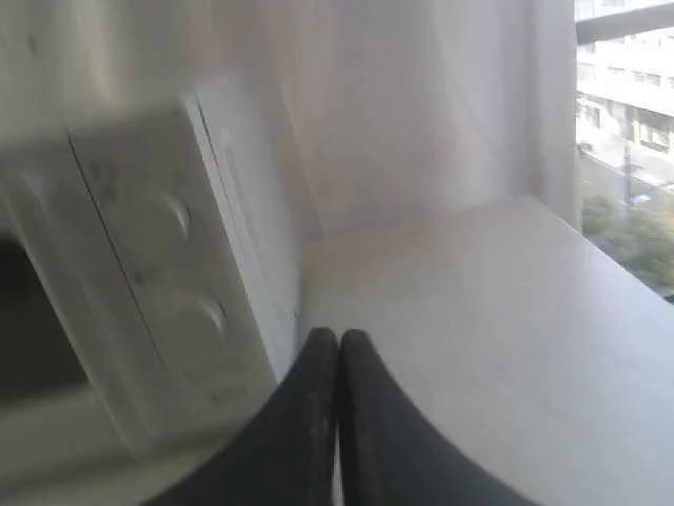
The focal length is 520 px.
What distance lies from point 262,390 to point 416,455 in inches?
11.85

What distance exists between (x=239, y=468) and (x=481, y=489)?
0.030 meters

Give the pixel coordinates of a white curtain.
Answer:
(401, 105)

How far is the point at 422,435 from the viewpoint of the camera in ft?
0.251

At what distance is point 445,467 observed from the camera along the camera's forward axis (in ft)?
0.222

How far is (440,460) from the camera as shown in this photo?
0.070 metres

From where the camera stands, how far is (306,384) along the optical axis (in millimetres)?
90

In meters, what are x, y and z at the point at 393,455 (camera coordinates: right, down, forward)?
(0.008, 0.030, 0.070)

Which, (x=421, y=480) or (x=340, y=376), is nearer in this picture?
(x=421, y=480)

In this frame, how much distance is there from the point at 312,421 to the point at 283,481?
1.7 cm

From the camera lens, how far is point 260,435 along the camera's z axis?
0.074 m

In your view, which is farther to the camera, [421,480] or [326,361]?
[326,361]

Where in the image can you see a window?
(627, 136)

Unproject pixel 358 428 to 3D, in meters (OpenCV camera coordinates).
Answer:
(0.003, 0.029, 0.078)

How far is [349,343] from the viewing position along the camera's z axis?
0.354 feet

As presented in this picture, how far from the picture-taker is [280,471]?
0.212 feet

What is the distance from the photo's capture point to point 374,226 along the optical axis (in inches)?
26.70
